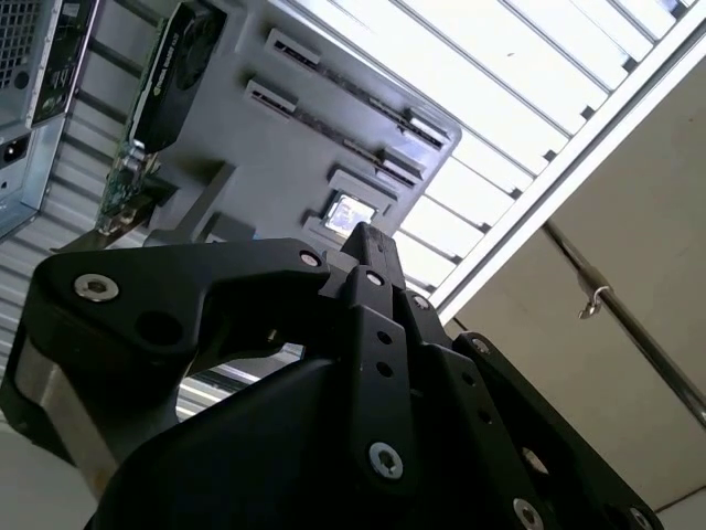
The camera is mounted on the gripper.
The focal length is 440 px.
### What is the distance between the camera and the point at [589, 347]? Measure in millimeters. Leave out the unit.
1558

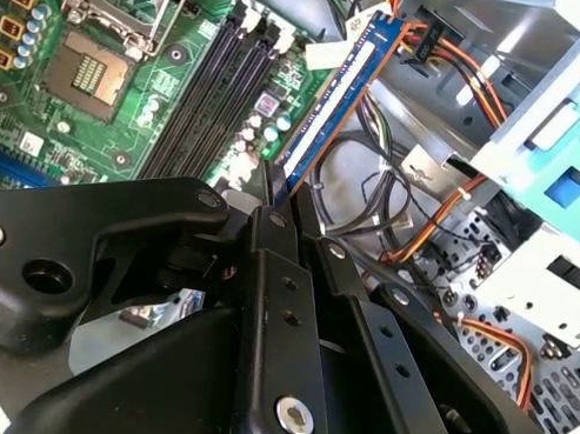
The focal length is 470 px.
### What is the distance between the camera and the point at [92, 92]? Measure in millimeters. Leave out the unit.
262

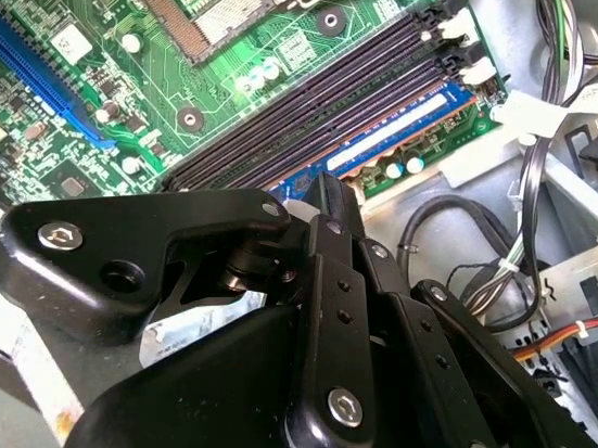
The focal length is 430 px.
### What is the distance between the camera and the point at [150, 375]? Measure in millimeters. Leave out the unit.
63

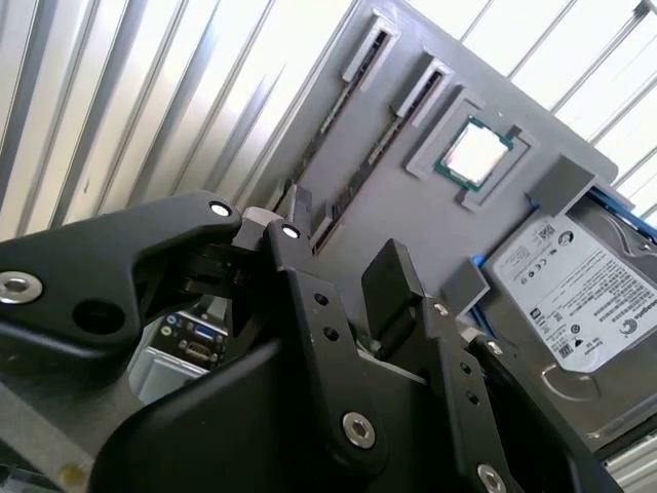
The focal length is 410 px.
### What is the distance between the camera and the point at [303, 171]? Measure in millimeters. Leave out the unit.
262

